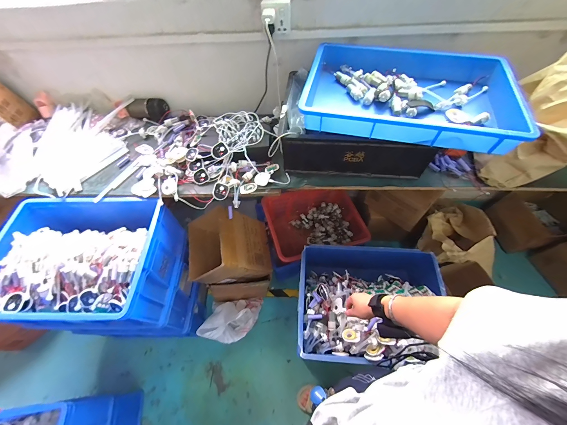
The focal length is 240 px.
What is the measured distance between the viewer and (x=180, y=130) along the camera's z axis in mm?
1009

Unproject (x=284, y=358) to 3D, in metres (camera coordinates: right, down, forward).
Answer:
(0.003, 0.754, 1.243)

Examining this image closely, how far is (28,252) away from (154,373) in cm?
83.4

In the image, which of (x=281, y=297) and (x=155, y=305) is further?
(x=281, y=297)

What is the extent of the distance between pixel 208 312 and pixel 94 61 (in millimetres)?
1307

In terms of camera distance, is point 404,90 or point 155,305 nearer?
point 404,90

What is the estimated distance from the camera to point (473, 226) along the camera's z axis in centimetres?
113.8

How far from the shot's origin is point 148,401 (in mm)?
1175

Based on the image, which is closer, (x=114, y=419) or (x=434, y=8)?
(x=434, y=8)

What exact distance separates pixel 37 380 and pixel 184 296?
3.144ft

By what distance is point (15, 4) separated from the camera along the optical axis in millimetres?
858

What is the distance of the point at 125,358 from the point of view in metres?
1.25

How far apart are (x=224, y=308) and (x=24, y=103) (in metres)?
1.34

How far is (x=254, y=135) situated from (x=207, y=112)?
378mm

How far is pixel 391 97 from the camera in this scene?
756 mm

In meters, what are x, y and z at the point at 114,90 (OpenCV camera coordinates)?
(-0.747, -0.542, 1.069)

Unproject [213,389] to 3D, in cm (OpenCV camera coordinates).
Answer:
(-34.4, 88.0, 119.5)

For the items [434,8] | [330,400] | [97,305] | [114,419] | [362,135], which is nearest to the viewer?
[330,400]

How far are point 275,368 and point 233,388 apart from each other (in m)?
0.22

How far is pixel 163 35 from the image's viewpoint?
0.88 m

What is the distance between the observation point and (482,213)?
1133mm

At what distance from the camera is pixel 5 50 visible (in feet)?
3.20

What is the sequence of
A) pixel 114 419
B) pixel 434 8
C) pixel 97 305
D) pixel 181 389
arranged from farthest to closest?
pixel 181 389, pixel 114 419, pixel 434 8, pixel 97 305
